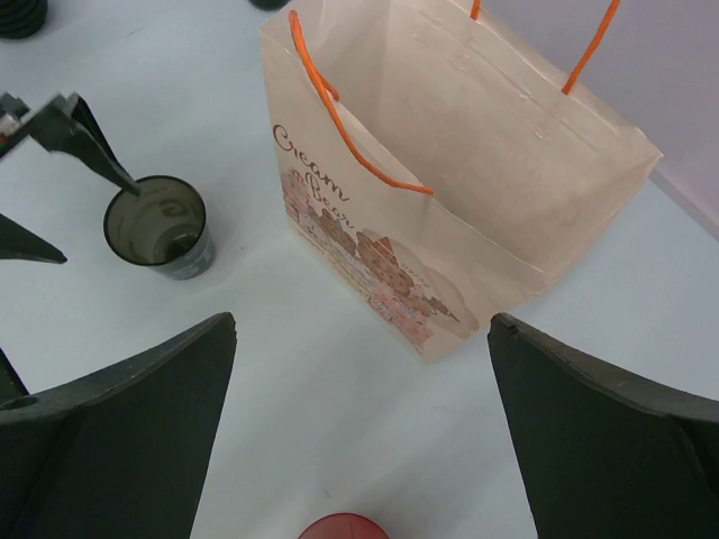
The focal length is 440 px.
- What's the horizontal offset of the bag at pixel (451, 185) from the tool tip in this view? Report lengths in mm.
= right 84
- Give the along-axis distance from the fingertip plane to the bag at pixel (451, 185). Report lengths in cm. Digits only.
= 25
